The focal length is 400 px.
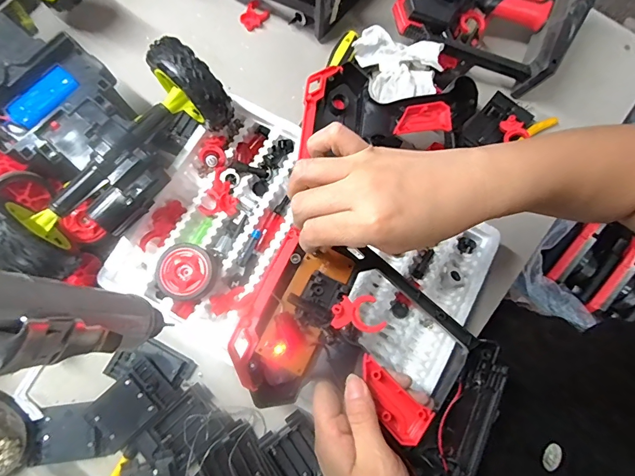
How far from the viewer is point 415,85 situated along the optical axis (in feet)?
1.51

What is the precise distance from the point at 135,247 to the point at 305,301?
226 mm

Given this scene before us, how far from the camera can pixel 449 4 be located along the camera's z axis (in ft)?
1.40

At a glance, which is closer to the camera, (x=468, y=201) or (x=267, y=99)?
(x=468, y=201)

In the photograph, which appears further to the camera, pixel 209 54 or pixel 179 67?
pixel 209 54

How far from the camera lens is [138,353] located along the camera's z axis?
0.41 metres

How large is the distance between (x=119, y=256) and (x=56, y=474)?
226mm

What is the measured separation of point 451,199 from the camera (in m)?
0.25

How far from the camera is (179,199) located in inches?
17.54

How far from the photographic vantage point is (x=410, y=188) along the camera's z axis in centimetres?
24.2

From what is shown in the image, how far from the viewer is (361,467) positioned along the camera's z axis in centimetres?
25.4

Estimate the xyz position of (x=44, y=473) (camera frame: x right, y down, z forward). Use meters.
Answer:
(-0.275, 0.238, 0.398)

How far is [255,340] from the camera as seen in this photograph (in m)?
0.30

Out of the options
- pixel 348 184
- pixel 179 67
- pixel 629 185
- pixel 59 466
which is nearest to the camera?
pixel 348 184

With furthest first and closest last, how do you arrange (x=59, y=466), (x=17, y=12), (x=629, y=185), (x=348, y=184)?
(x=17, y=12) → (x=59, y=466) → (x=629, y=185) → (x=348, y=184)

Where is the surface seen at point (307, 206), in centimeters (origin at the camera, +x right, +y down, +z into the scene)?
(-0.6, -2.0, 25.5)

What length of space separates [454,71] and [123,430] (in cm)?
53.9

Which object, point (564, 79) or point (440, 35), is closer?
point (440, 35)

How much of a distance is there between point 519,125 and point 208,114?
34.8cm

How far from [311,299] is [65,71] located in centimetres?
35.3

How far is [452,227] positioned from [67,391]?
0.43m

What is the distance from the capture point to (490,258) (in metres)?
0.41

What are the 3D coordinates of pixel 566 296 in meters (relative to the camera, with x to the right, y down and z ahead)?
(0.402, 0.095, 0.639)
